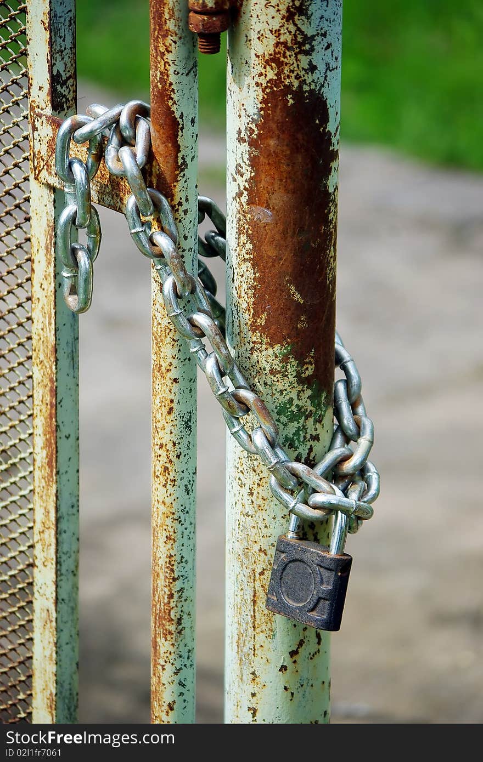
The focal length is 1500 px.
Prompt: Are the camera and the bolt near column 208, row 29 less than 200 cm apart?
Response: yes

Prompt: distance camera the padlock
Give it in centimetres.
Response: about 105.4 cm

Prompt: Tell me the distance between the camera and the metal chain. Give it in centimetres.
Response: about 101.6 cm

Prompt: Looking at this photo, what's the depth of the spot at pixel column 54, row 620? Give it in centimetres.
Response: about 122.9 cm

